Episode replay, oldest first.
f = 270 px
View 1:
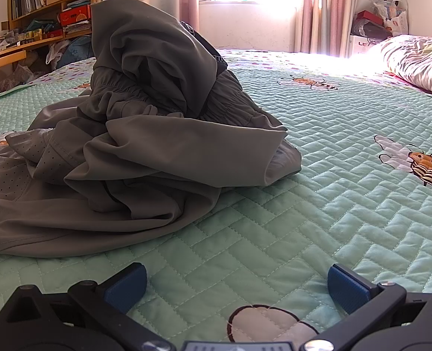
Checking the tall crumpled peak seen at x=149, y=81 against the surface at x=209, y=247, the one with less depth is the surface at x=209, y=247.
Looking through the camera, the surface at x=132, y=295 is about 11.0 cm away.
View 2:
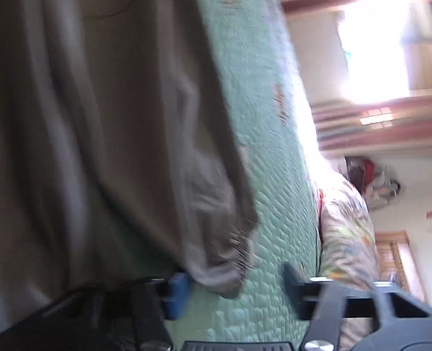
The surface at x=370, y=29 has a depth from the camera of 230.7 cm.
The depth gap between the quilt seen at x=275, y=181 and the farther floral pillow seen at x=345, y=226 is 45.7 cm.
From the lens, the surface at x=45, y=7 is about 10.0 cm away.
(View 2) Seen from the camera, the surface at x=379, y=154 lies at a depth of 210.7 cm.
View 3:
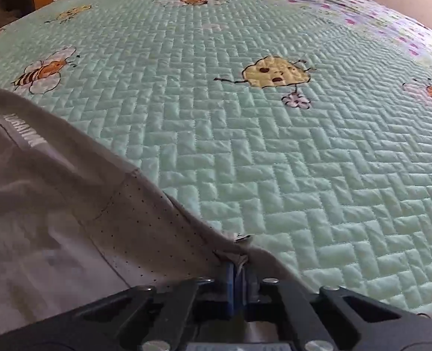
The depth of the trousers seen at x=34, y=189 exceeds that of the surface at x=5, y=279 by 4.1 cm.
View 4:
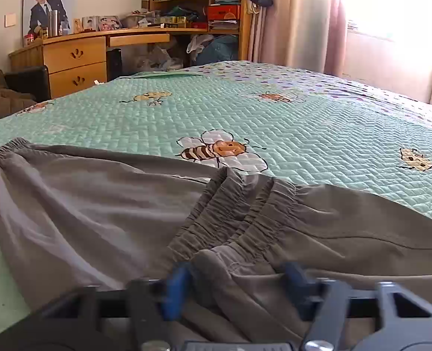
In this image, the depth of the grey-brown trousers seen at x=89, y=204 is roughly 22.6 cm.
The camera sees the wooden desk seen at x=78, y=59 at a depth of 128.0 cm.
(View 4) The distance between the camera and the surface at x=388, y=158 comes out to 37.7 cm.
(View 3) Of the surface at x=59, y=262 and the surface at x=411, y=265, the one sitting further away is the surface at x=411, y=265.
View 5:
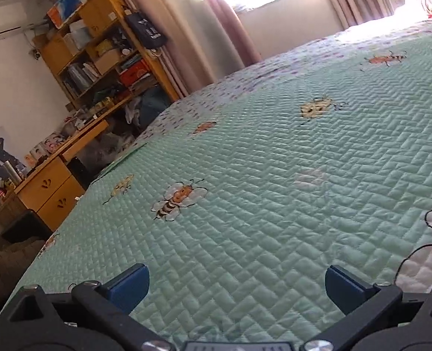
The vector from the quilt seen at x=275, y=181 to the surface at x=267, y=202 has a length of 4.7 cm.
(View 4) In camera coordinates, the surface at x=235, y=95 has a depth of 67.4 cm.
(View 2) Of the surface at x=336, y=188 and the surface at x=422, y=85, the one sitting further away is the surface at x=422, y=85.
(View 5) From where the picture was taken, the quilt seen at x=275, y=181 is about 39.0 cm away.
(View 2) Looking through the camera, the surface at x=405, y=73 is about 236.0 cm away.
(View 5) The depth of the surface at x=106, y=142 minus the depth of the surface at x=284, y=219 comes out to 202.2 cm.
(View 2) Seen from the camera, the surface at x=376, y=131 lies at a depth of 204.5 cm.
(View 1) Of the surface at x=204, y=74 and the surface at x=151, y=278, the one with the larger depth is the surface at x=204, y=74.
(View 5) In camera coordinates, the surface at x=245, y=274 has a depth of 27.0 cm.
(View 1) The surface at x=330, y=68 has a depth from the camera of 93.1 cm.
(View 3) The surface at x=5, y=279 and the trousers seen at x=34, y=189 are 6.4 cm apart.
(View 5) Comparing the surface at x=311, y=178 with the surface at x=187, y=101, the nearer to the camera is the surface at x=311, y=178.
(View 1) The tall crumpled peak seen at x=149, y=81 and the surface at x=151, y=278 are 14.6 cm apart.
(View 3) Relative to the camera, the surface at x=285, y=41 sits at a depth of 39.1 cm.
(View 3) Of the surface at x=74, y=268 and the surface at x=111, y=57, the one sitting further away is the surface at x=111, y=57.
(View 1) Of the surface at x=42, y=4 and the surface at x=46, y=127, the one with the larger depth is the surface at x=42, y=4.
